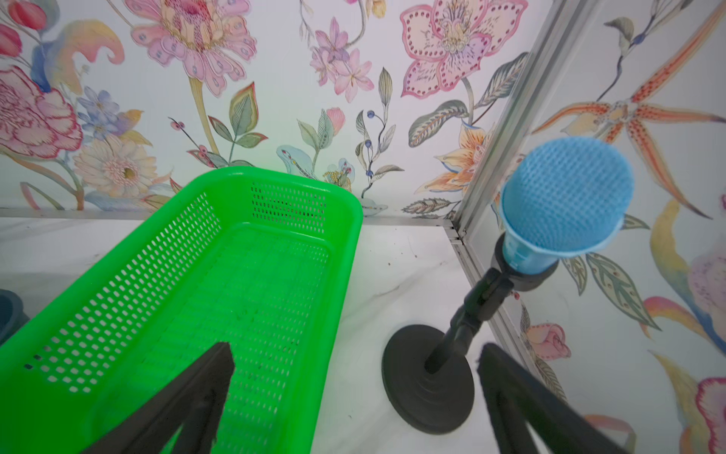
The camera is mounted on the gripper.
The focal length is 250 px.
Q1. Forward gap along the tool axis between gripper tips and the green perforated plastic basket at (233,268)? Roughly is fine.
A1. 0.26 m

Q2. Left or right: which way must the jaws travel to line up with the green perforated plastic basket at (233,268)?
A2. left

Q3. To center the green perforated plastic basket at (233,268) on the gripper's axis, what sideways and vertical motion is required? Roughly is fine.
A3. left: 0.19 m, down: 0.16 m

